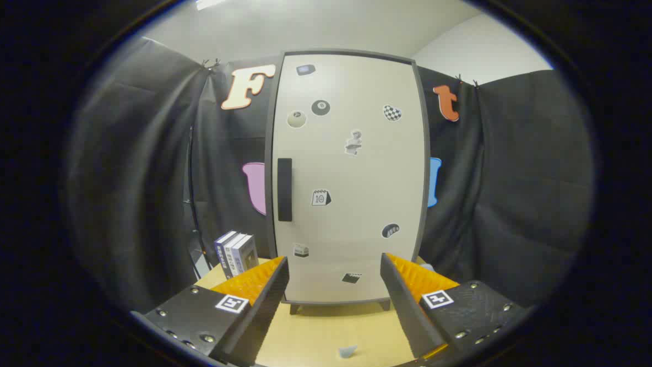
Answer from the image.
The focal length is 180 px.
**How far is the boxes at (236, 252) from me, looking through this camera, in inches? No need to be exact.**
22 inches or so.

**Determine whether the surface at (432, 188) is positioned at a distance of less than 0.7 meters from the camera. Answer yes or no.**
no

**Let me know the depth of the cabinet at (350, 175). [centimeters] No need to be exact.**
I'd say 38 centimeters.

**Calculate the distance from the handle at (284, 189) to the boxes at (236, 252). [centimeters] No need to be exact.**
Roughly 41 centimeters in a straight line.

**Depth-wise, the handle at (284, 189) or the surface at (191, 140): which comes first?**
The handle at (284, 189) is closer to the camera.

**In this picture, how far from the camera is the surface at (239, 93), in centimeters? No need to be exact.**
Looks like 79 centimeters.

